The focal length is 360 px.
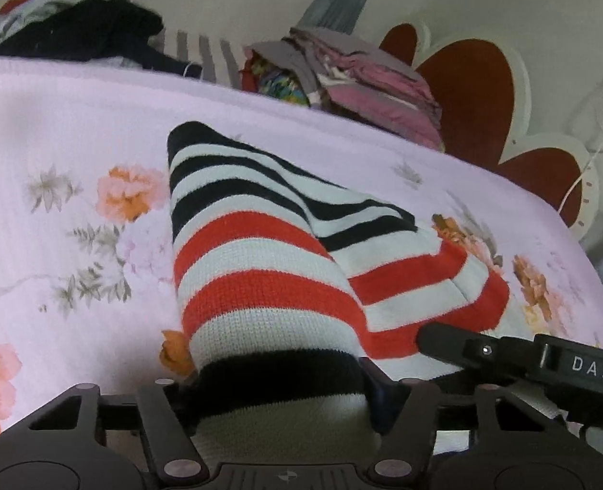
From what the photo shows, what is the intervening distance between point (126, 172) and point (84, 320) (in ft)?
0.438

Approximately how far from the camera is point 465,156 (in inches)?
47.61

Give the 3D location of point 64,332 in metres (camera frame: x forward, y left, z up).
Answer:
(0.161, 0.130, -0.045)

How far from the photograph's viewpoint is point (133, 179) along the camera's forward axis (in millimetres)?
258

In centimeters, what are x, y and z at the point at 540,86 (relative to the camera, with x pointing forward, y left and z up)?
(97.5, -84.5, 58.6)

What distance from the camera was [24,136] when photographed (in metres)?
0.234

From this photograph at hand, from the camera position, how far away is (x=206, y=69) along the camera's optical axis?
3.790 feet

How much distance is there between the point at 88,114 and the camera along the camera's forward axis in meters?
0.285

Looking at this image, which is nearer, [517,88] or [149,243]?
[149,243]

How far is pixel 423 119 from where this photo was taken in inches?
38.69

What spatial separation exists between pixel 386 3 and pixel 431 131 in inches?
42.22

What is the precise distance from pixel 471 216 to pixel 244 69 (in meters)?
1.099

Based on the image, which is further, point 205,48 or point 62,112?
point 205,48

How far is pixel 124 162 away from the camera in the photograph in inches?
10.43

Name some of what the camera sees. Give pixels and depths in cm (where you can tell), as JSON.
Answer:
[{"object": "small knit garment", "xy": [269, 264]}, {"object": "pink floral sheet", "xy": [25, 139], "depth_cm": 23.2}]

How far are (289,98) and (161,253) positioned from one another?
86.4 centimetres

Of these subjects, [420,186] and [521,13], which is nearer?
[420,186]

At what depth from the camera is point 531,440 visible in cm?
5.8
